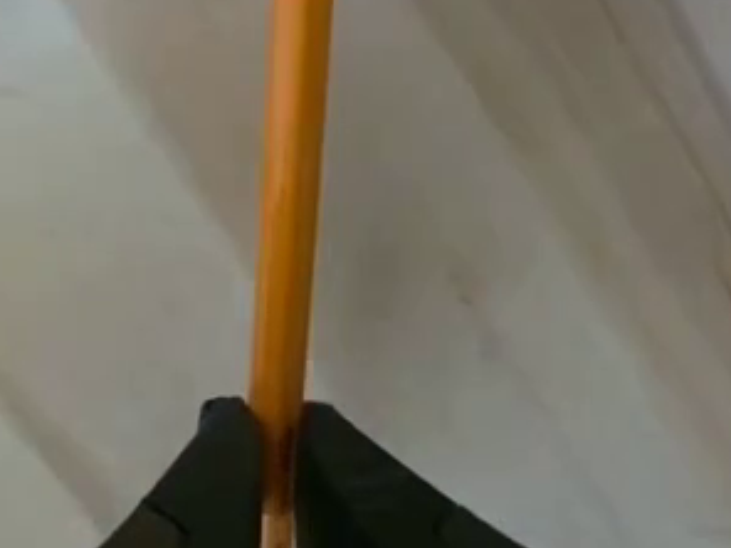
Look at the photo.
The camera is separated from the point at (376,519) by 7.2cm.
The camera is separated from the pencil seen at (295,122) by 9.3cm.
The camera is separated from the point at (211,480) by 7.8cm.
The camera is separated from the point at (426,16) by 12.2cm.
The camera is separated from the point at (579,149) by 13.2cm.
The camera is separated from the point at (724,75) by 13.5cm.
